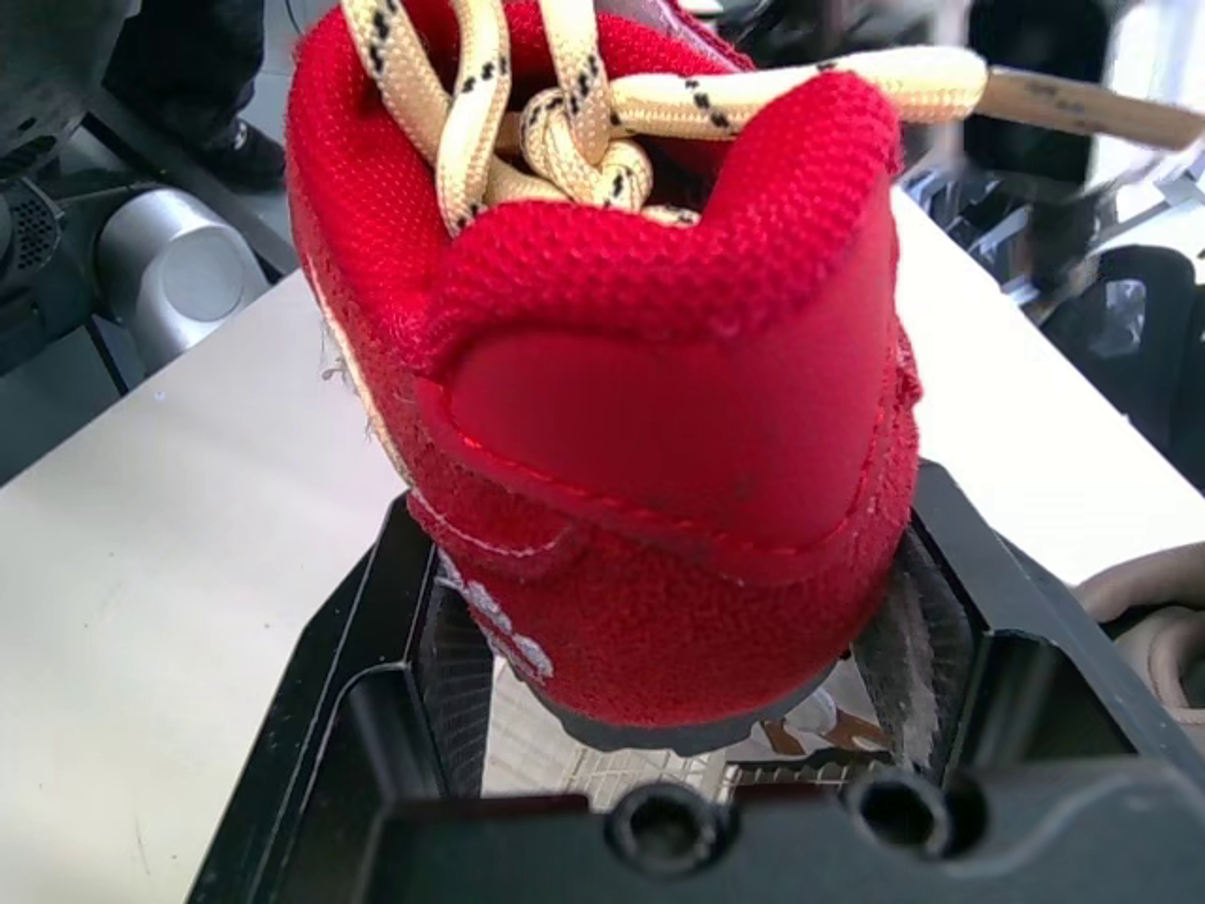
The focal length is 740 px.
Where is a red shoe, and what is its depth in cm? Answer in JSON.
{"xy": [646, 424], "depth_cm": 5.3}
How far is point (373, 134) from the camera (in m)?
0.061
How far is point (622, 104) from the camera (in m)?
0.062
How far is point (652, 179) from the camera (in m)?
0.064
